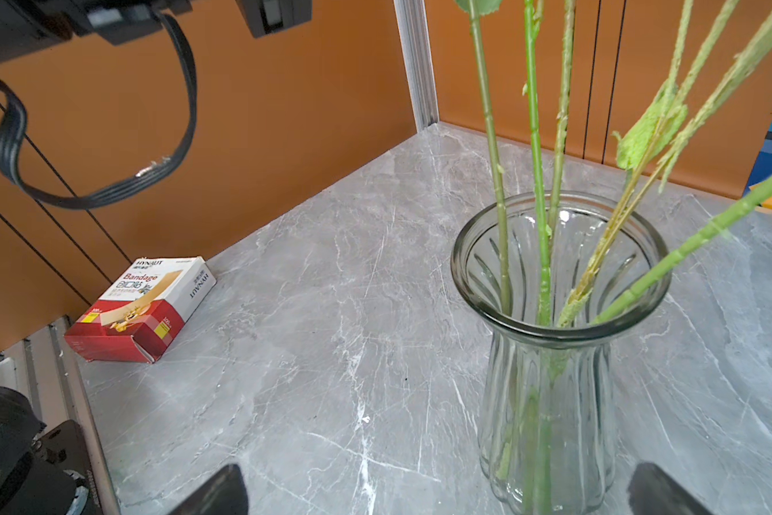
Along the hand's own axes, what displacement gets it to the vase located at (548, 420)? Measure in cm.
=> 6.5 cm to the right; 8.6 cm down; 9.5 cm forward
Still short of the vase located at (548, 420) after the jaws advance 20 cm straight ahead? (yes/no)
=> No
